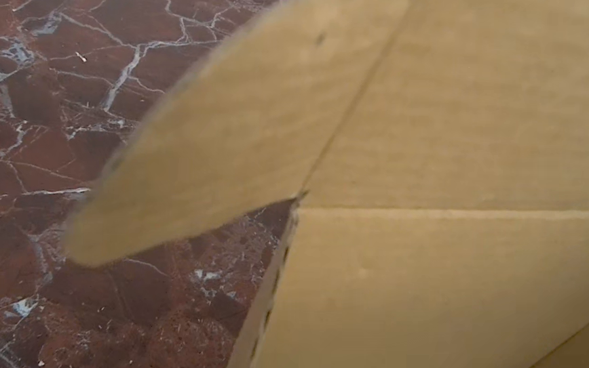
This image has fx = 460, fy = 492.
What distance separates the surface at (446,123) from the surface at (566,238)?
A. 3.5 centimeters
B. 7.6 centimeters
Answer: B. 7.6 centimeters
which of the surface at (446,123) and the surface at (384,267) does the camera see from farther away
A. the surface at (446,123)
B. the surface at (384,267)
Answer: B. the surface at (384,267)
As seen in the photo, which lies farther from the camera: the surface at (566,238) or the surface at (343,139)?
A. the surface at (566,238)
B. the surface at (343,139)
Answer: A. the surface at (566,238)
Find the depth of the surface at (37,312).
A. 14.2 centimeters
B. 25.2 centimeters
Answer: B. 25.2 centimeters
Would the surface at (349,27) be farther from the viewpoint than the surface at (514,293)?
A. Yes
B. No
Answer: B. No
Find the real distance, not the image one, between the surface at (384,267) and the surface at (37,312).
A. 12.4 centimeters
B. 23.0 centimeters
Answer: B. 23.0 centimeters
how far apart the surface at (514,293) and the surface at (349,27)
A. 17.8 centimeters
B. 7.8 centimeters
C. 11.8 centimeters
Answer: C. 11.8 centimeters
